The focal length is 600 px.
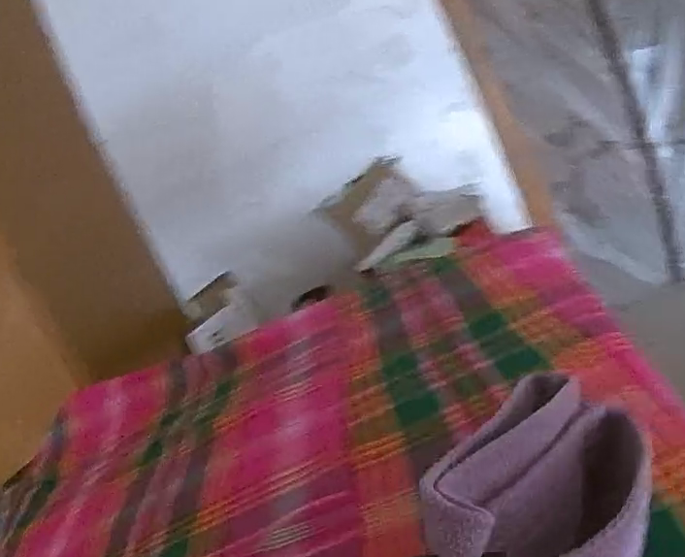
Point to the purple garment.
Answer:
[544,499]

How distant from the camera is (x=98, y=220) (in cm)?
143.4

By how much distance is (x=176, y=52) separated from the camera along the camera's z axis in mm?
1490

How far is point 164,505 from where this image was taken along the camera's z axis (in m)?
0.45

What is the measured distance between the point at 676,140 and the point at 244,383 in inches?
65.01

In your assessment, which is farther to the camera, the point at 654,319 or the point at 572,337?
the point at 654,319

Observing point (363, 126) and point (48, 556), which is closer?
point (48, 556)

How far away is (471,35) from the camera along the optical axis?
4.572ft

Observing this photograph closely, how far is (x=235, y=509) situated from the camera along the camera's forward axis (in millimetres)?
384

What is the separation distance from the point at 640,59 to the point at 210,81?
1.25 m

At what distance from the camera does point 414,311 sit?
56.2 centimetres

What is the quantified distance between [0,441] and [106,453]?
2.522ft

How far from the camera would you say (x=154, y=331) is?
147.8 centimetres

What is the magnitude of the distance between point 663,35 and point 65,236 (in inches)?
68.59

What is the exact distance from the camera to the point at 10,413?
3.836 ft

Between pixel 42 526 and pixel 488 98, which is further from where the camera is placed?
pixel 488 98

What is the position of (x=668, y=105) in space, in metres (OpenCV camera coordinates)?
(0.976, -0.600, 1.636)

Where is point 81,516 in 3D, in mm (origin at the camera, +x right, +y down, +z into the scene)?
(-269, 216, 519)
